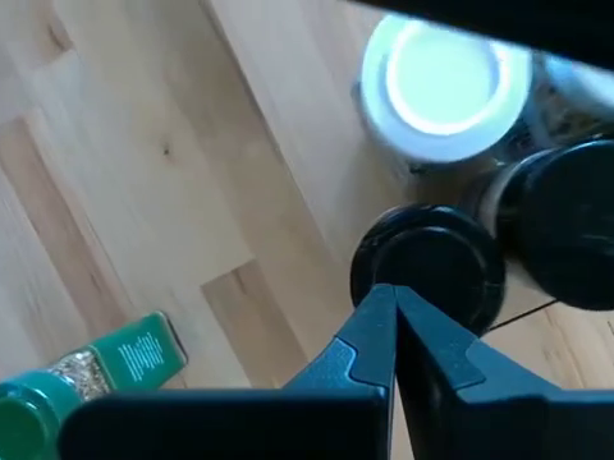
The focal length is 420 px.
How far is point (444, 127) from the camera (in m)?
0.109
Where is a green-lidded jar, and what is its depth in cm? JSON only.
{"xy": [134, 358], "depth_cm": 23.2}
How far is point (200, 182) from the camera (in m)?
0.271
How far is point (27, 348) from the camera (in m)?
0.289
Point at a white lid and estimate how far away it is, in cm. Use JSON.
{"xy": [444, 77], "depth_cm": 10.9}
